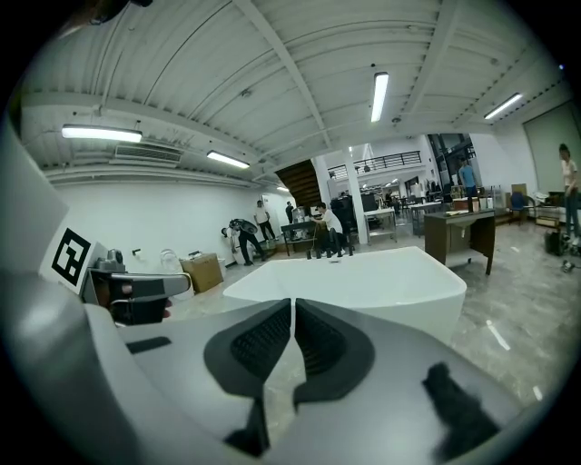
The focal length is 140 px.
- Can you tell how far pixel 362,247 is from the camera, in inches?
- 124.9in
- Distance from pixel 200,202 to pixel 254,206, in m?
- 2.291m
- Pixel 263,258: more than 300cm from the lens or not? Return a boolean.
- true
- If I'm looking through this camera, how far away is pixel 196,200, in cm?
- 326.2cm
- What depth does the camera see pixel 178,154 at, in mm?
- 2088mm
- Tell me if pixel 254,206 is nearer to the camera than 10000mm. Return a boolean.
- true
